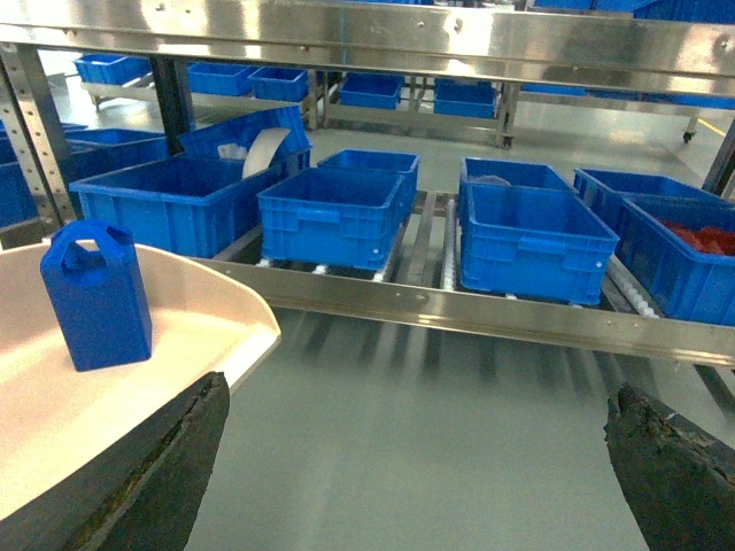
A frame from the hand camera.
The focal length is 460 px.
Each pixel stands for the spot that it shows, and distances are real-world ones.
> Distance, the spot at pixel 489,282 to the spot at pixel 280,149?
About 0.887 metres.
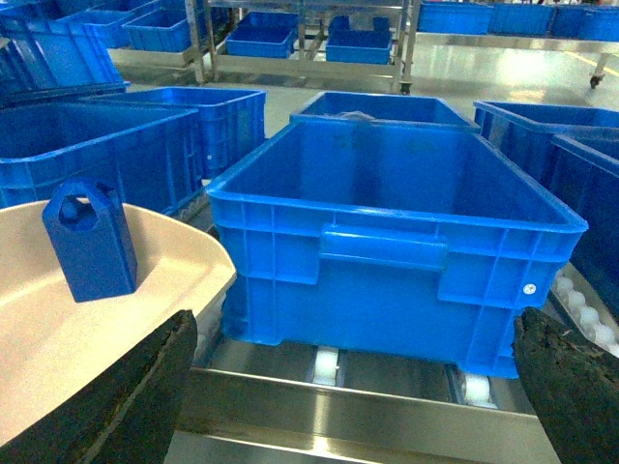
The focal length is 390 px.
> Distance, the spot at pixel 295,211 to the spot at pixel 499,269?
About 0.177 metres.
